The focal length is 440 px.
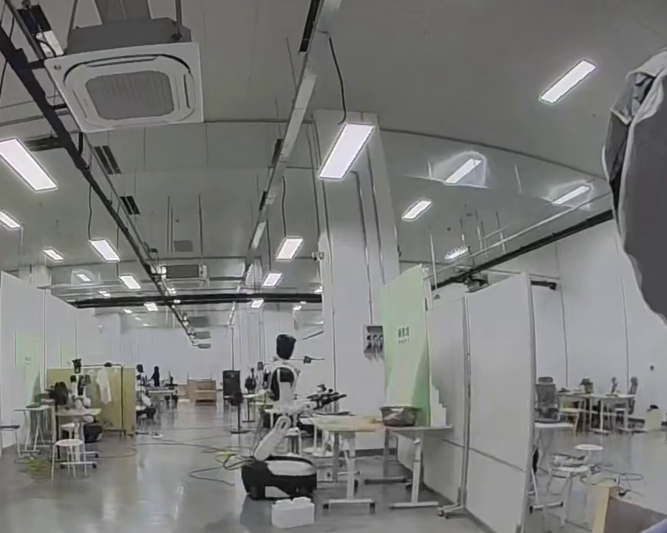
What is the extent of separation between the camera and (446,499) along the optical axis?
3566 millimetres

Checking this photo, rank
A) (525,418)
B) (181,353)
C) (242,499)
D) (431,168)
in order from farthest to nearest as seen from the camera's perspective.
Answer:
(431,168)
(181,353)
(242,499)
(525,418)

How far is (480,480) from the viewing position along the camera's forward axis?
3104 mm

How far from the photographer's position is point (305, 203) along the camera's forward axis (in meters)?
7.338

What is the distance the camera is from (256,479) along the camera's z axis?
3594 millimetres

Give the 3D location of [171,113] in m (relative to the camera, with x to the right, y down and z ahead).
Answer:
(-1.183, -1.278, 3.316)

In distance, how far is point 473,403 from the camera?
3375 mm

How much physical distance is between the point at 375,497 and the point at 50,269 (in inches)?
245.42

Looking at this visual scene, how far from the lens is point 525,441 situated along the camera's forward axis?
2585 millimetres

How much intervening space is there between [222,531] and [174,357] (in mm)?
4203

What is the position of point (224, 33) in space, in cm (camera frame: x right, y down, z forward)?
(-104.8, -287.0, 491.8)

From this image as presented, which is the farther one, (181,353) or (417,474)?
(181,353)

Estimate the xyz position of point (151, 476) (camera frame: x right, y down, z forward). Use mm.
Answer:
(-1967, 2346, 4230)

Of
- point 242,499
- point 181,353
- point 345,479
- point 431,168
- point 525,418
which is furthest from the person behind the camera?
point 431,168

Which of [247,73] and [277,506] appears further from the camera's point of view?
[247,73]

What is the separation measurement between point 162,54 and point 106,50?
1.212 ft

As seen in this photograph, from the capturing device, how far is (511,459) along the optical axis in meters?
2.713

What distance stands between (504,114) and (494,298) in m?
4.721

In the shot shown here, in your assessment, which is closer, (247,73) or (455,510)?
(455,510)

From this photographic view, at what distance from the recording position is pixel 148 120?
10.896 ft

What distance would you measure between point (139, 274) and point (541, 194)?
7.446 metres

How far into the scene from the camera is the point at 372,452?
5.174 meters

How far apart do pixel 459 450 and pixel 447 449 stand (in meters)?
0.222
